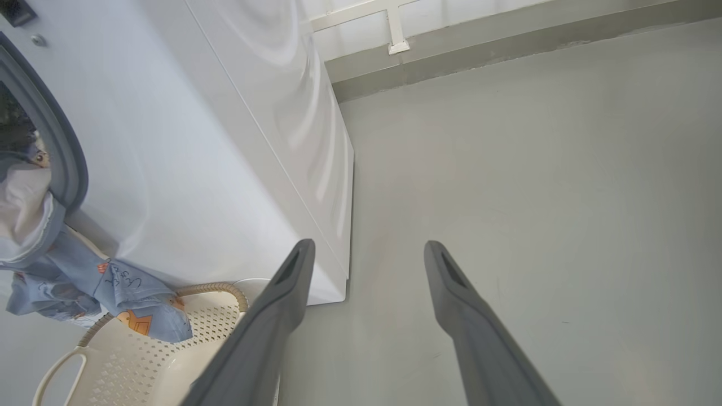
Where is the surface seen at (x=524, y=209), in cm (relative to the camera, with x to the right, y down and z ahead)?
(28.0, 0.9, 47.0)

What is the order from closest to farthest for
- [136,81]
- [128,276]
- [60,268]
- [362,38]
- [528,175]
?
[136,81] < [60,268] < [128,276] < [528,175] < [362,38]

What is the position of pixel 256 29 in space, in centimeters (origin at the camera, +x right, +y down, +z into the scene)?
(-10.8, -18.4, 28.8)

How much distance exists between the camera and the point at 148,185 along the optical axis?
25.7cm

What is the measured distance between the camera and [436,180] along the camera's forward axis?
0.579 meters

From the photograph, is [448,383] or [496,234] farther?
[496,234]

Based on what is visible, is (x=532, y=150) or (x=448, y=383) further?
(x=532, y=150)

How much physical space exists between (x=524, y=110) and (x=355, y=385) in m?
0.676

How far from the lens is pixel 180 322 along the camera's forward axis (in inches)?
14.22

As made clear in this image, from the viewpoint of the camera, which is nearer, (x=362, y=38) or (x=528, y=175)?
(x=528, y=175)

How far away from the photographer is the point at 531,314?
1.179ft

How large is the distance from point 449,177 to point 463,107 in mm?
269

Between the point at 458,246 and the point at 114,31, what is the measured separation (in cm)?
46.6

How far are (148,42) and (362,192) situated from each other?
474 mm

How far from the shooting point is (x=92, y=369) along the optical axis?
1.230 ft

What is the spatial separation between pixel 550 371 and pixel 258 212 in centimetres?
37.2

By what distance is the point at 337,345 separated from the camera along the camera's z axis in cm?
40.7

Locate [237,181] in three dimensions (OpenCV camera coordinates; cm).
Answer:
(-11.1, -2.0, 25.2)

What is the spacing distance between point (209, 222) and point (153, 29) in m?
0.183

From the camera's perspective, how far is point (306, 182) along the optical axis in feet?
1.188

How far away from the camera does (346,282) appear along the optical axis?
443mm

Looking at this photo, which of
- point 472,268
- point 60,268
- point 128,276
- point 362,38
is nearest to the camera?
point 60,268

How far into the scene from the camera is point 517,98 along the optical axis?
69.2 cm
